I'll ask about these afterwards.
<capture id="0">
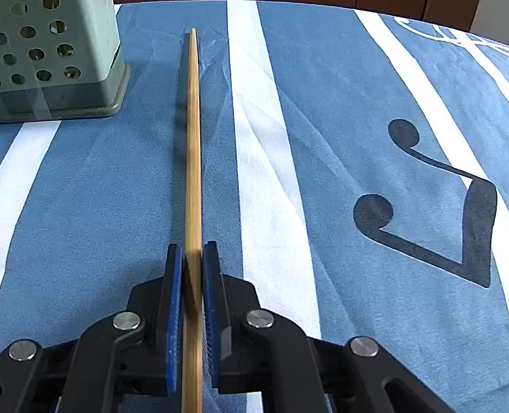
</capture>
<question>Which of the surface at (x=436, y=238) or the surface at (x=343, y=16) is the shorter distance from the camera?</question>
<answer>surface at (x=436, y=238)</answer>
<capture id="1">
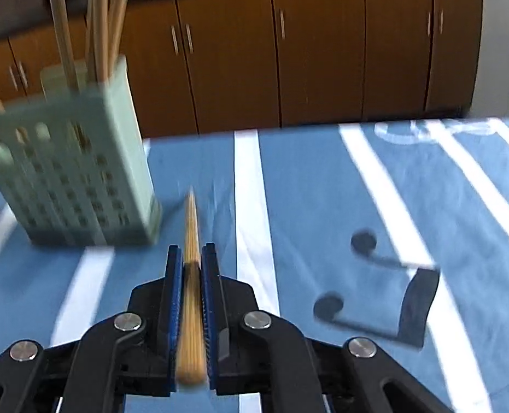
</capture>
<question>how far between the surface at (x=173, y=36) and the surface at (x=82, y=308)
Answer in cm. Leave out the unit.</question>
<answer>123.4</answer>
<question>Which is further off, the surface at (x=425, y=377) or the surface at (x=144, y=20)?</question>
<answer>surface at (x=144, y=20)</answer>
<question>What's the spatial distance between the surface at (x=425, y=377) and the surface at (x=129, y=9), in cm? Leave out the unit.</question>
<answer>138.3</answer>
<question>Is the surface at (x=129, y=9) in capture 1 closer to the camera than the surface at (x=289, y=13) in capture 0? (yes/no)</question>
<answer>no</answer>
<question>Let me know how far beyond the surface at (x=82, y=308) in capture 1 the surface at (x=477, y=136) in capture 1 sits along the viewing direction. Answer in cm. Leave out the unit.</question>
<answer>16.4</answer>
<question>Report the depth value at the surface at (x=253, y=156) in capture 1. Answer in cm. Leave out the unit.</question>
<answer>37.1</answer>
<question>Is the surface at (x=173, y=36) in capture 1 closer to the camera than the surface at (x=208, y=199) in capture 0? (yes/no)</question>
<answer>no</answer>
